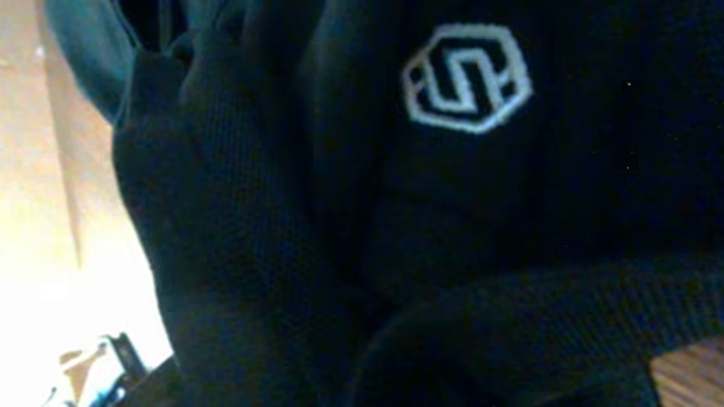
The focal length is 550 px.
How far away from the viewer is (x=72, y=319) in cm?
97.7

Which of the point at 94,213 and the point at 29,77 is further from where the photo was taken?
the point at 29,77

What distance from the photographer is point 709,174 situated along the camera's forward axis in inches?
3.40

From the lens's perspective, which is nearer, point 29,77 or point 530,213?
point 530,213

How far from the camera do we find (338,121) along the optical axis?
96mm

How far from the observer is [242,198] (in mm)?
97

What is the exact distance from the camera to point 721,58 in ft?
0.274

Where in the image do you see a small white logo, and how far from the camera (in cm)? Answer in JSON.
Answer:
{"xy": [467, 77], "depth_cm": 8.8}

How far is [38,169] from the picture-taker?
860 mm

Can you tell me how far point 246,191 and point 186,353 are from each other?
0.029 metres

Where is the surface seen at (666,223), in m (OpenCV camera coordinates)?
(0.047, 0.003, 0.090)

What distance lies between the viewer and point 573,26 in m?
0.087

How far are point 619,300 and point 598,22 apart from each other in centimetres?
4.1

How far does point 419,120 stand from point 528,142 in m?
0.018

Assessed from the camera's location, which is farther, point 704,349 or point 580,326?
point 704,349

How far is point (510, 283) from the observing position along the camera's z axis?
8.1cm

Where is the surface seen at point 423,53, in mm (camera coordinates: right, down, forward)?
(10, -24, 90)
